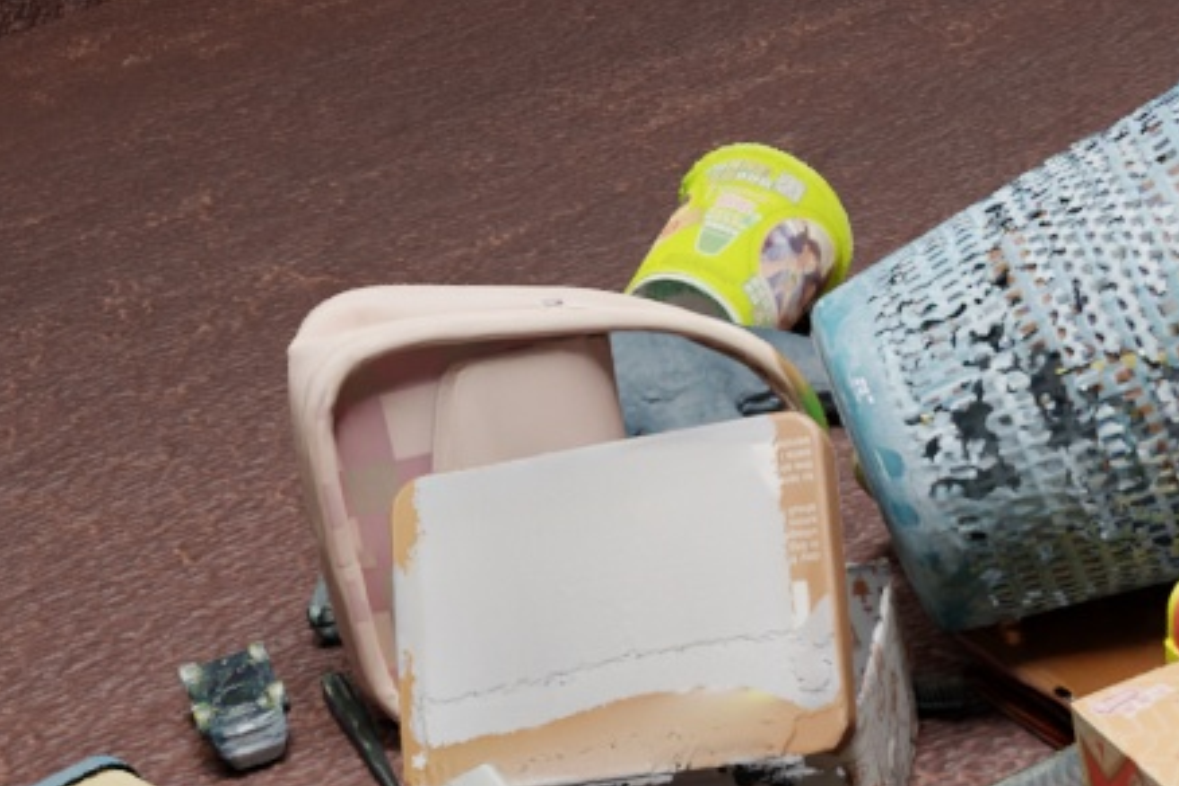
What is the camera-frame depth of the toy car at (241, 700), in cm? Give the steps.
Edges: (224, 655), (260, 769)
True span across the view ≈ 5.5 cm
Span in the image = √((260 − 224)² + (769 − 655)²) = 120 px
Focal length ≈ 2470 px
Depth = focal length × true span ÷ span in the image = 2470 × 5.5 ÷ 120 = 113.2 cm
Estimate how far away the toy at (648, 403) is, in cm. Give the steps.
Edges: (306, 601), (826, 369)
True span across the view ≈ 29.8 cm
Span in the image = √((826 − 306)² + (601 − 369)²) = 569 px
Depth = focal length × true span ÷ span in the image = 2470 × 29.8 ÷ 569 = 129.4 cm
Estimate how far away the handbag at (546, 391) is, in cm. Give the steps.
Edges: (362, 679), (787, 356)
True span across the view ≈ 23.9 cm
Span in the image = √((787 − 362)² + (679 − 356)²) = 534 px
Depth = focal length × true span ÷ span in the image = 2470 × 23.9 ÷ 534 = 110.5 cm
